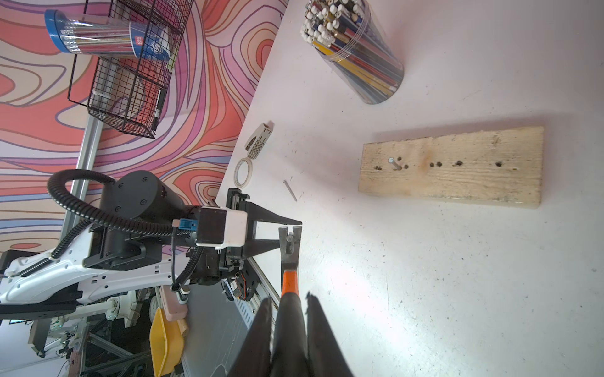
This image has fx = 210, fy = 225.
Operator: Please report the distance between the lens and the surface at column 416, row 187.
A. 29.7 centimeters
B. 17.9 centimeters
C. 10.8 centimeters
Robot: A
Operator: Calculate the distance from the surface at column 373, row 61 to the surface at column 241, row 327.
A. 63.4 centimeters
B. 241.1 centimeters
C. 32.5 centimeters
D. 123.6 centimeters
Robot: A
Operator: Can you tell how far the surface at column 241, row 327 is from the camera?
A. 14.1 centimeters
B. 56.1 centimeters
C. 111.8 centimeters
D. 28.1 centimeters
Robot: B
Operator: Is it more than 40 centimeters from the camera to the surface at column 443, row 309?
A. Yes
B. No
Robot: B
